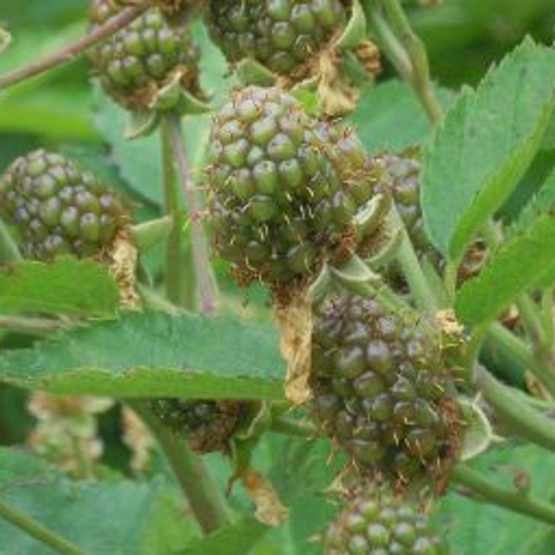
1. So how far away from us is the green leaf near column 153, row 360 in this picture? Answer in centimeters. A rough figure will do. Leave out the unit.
34
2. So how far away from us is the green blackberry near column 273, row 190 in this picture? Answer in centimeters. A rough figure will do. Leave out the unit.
33
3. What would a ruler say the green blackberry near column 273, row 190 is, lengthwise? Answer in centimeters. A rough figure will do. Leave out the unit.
2
